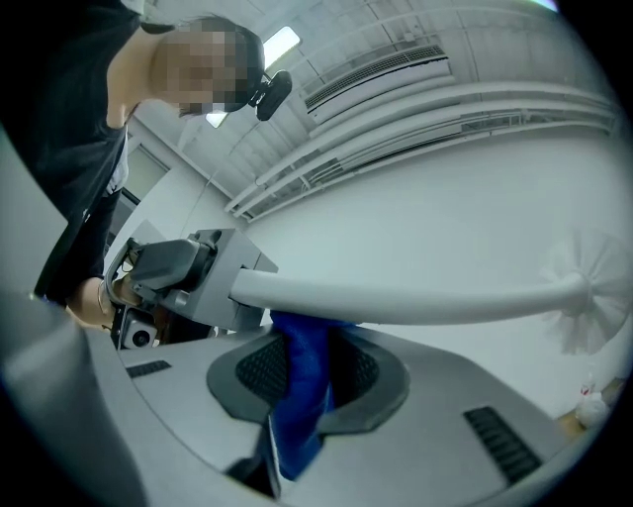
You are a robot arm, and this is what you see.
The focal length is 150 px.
Query: Give me the depth of the point at column 256, row 219. Roughly is fine.
Result: 2.5 m
Query: What's the range from the camera to the point at column 368, row 165? Roughly is fine.
Result: 1.2 m
Query: How far is the point at column 206, row 181 from me, looking through this camera? Roughly is fine.
Result: 2.0 m
Query: Distance, the point at column 206, row 181 to the point at column 229, row 205? Roughly is fine.
Result: 0.6 m
